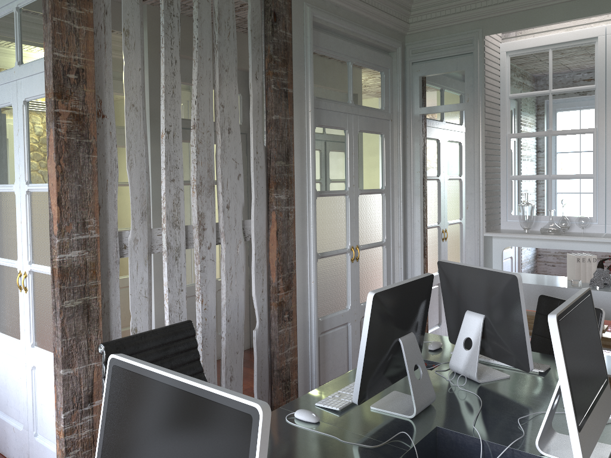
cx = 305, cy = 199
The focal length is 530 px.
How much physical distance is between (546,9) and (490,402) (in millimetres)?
2778

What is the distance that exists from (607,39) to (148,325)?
3.53 metres

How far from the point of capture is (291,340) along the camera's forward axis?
3.20 meters

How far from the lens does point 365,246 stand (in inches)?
155

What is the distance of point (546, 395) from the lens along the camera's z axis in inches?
83.3

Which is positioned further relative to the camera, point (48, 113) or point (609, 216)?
point (609, 216)

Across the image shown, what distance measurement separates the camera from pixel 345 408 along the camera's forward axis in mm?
2018

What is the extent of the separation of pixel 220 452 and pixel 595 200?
3614 mm

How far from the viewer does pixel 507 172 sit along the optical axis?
4.16 meters

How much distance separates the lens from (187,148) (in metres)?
5.58

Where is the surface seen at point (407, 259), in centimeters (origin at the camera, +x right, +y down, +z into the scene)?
(84, 49, 434)

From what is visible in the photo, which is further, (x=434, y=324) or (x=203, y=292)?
(x=434, y=324)

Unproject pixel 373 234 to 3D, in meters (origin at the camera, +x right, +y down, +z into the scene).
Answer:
(0.52, 0.26, 4.04)

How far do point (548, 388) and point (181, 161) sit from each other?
192 cm

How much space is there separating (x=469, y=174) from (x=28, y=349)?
123 inches

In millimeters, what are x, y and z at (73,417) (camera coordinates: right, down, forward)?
(-937, 878, 2129)

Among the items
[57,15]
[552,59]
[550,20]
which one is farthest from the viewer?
[552,59]

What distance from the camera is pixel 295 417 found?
1.94 meters

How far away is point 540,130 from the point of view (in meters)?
4.01

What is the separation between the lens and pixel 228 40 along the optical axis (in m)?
2.84

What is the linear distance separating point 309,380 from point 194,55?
6.79 ft

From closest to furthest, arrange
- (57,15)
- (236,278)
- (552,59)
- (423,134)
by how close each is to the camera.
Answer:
1. (57,15)
2. (236,278)
3. (552,59)
4. (423,134)

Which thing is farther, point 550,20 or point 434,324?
point 434,324
